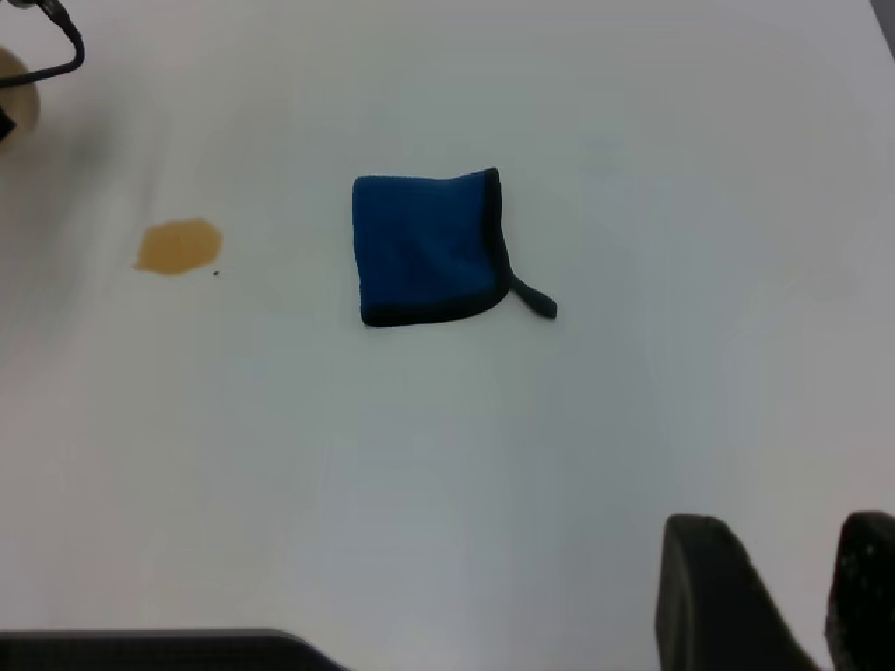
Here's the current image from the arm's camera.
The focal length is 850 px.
To drag the tea stain away from the centre of the photo, which way should it be pulled, left or right? left
Which one, the tea stain or the blue rag, is not the rightmost of the two? the tea stain
